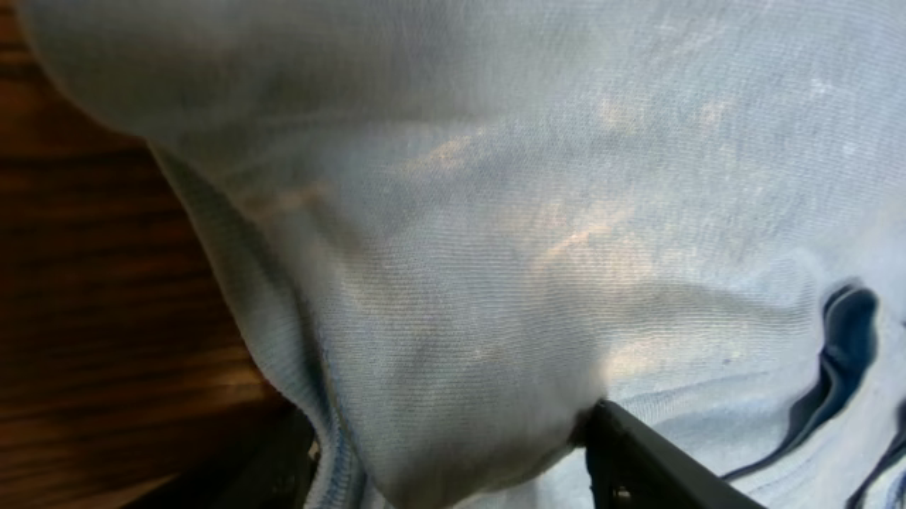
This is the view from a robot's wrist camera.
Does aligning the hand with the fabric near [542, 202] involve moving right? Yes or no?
yes
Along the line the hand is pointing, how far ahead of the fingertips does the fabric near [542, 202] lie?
1.1 cm ahead.
